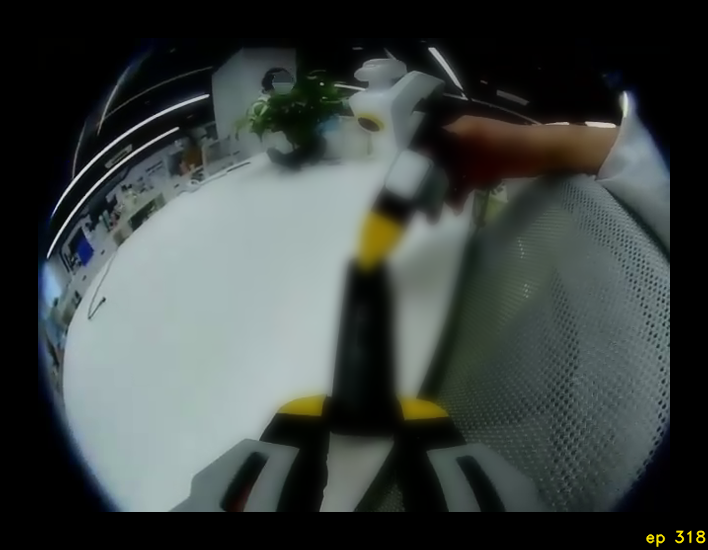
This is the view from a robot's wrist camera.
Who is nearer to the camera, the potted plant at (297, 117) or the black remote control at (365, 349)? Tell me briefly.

The black remote control sits closer.

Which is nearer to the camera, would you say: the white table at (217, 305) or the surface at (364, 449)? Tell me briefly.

Going with the surface at (364, 449).

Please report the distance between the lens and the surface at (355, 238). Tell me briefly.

It's 0.242 meters away.

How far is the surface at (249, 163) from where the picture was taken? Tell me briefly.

The camera is 0.685 meters from the surface at (249, 163).

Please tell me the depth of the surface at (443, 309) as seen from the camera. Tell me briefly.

The depth is 0.168 meters.

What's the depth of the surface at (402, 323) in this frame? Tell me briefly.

I'd say 0.161 meters.

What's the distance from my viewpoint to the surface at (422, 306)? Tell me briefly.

I'd estimate 0.172 meters.

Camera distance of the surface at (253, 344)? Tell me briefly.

0.151 meters.

